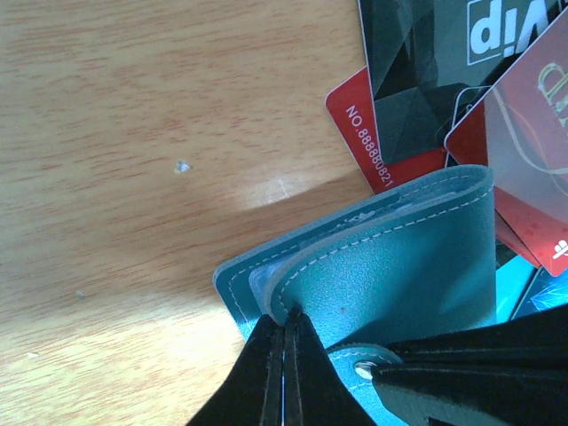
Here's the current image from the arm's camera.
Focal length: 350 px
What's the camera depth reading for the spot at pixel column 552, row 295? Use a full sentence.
Along the camera's viewing axis, the spot at pixel column 552, row 295 is 141mm out.
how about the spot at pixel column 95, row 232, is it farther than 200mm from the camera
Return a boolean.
False
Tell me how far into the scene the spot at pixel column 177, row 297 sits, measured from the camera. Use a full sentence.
The distance between the lens and the spot at pixel column 177, row 297 is 99mm.
